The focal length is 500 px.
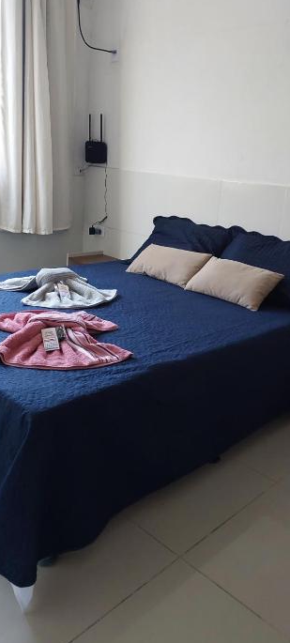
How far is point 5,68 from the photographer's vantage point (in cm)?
323

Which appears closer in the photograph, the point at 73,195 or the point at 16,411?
the point at 16,411

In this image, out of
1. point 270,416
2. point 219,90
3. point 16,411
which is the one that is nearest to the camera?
point 16,411

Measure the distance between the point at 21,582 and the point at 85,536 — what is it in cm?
24

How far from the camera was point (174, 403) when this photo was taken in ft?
5.71

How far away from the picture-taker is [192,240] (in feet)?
9.85

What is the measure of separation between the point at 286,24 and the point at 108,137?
1571 mm

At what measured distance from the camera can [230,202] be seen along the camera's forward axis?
2.99 meters

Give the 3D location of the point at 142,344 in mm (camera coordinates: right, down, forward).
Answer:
(-11, 88, 1882)

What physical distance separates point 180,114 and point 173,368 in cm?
210

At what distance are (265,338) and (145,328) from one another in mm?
517

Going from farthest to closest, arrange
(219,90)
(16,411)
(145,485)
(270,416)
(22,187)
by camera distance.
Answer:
(22,187) > (219,90) > (270,416) > (145,485) > (16,411)

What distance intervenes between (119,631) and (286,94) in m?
2.54

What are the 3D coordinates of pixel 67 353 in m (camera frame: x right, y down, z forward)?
(-0.27, 0.11, 1.71)

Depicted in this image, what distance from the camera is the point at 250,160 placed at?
286 centimetres

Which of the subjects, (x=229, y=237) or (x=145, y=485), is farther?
(x=229, y=237)

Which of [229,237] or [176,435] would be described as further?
[229,237]

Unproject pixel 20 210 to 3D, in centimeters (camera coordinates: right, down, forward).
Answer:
(-88, -78, 348)

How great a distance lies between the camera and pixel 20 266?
377cm

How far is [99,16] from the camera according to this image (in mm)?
3612

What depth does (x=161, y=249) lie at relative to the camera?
301cm

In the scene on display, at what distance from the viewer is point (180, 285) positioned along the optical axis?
2.80m

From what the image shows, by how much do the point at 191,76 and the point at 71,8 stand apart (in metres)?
1.14
